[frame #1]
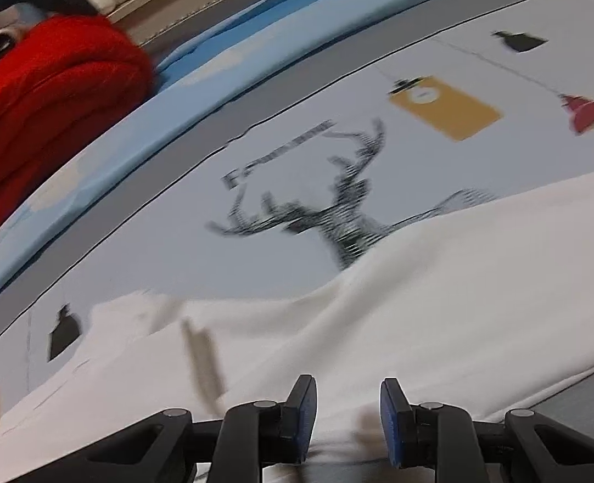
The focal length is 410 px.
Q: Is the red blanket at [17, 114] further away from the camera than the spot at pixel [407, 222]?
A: yes
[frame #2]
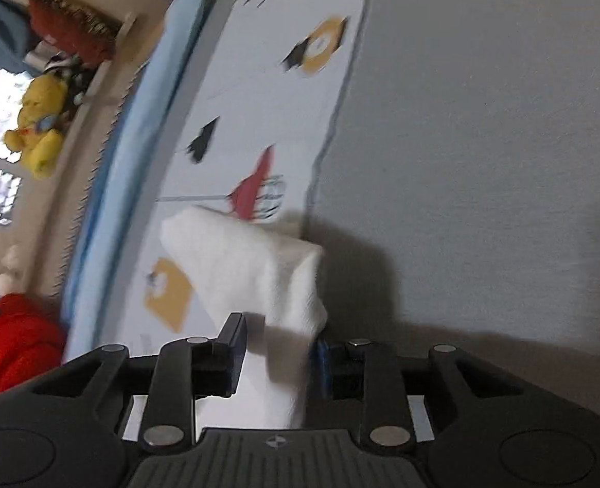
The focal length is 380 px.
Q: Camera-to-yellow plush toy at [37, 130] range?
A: 1065 mm
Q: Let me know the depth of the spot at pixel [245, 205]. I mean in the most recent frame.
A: 271 mm
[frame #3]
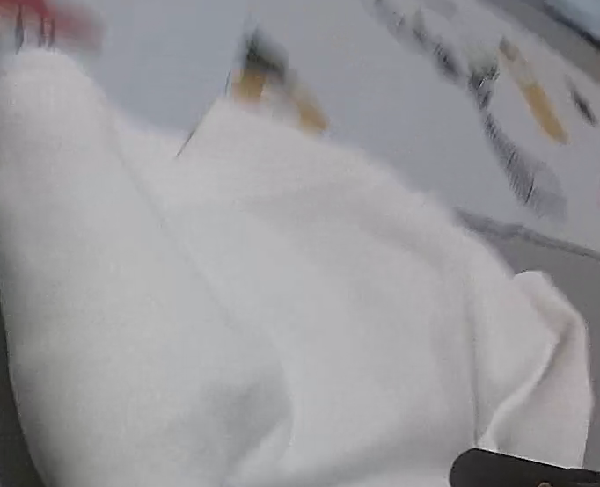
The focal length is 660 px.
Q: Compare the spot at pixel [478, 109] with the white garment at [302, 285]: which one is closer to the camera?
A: the white garment at [302, 285]
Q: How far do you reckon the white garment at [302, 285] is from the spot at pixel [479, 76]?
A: 407 mm
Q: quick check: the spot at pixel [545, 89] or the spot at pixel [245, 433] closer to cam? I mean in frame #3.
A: the spot at pixel [245, 433]
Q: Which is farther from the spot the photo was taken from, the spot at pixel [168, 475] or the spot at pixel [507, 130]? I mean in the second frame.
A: the spot at pixel [507, 130]
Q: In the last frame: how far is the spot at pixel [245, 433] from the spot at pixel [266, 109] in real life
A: 190 mm
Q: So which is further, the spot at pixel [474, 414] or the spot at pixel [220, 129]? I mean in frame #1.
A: the spot at pixel [220, 129]
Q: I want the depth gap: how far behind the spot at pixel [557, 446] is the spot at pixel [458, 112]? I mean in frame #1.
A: 295 mm
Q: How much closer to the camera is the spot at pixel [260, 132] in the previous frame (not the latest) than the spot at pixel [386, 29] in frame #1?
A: 246 mm
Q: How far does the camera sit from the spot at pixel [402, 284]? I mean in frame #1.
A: 264 mm
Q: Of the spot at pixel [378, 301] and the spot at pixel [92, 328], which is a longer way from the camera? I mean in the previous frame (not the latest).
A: the spot at pixel [92, 328]
